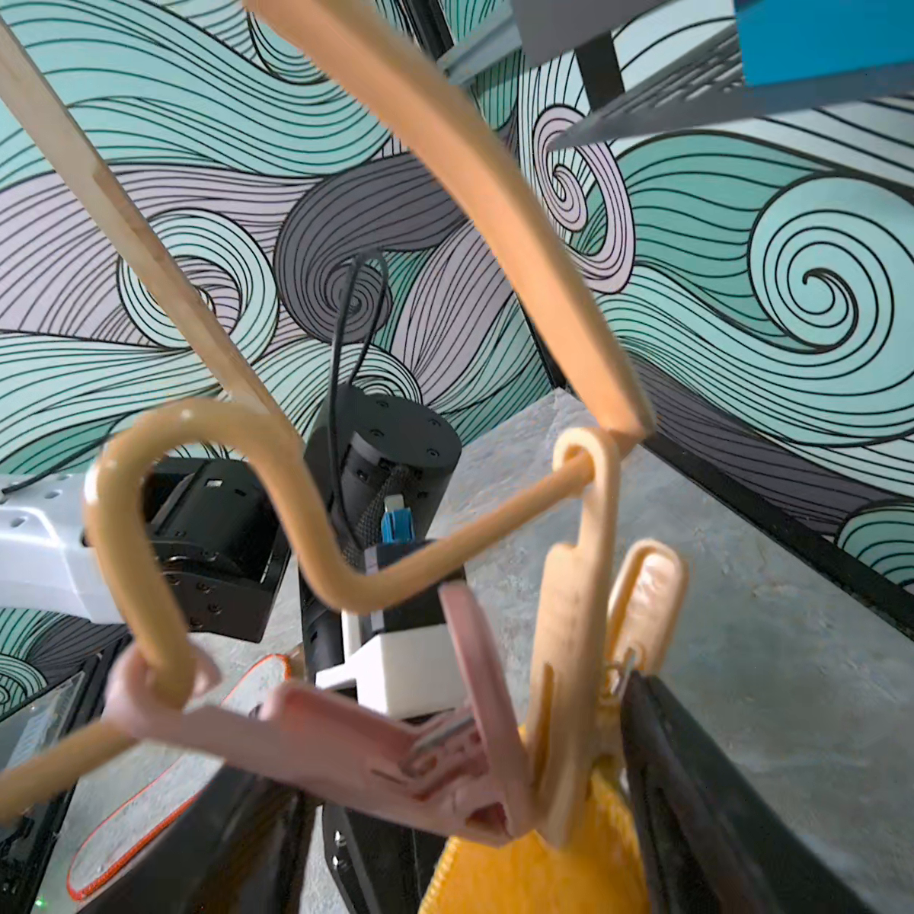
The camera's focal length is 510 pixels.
Straight-line distance, gripper fingertips to the pink plastic clothespeg seen at (330, 747)? (in centimeters) Around 3.1 cm to the pink plastic clothespeg seen at (330, 747).
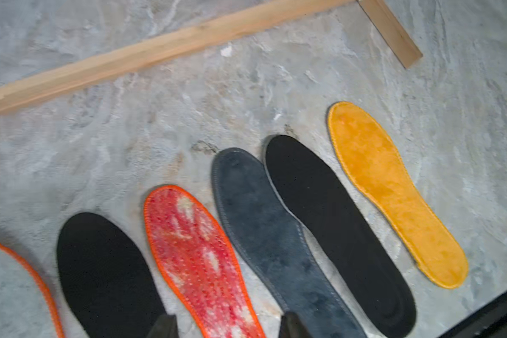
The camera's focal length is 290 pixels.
Straight-line distance, gripper fingertips to the mustard yellow insole seen at (369, 157)? (in centimeters) Around 32.3 cm to the mustard yellow insole seen at (369, 157).
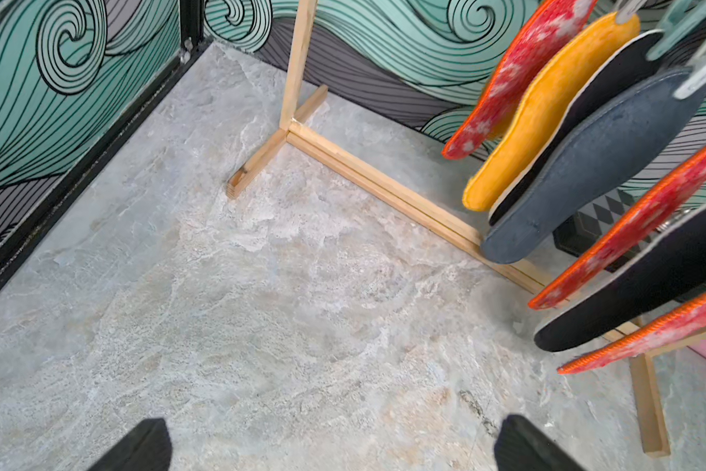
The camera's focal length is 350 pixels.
Straight-line distance, gripper fingertips to the dark grey insole seen at (634, 125)? (in centimeters) Around 36.8 cm to the dark grey insole seen at (634, 125).
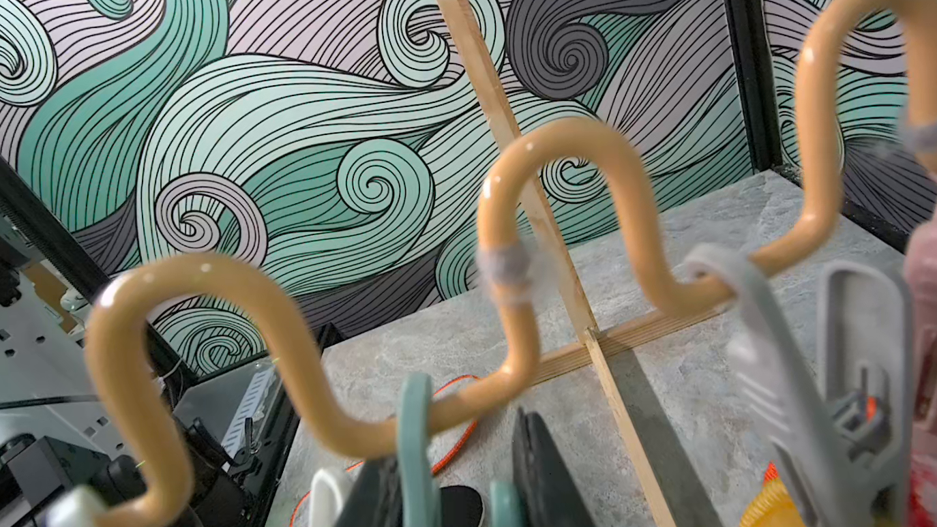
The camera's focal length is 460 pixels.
Straight-line distance, gripper fingertips to the black insole seen at (460, 499)? (in centimeters) Around 40.7 cm to the black insole seen at (460, 499).
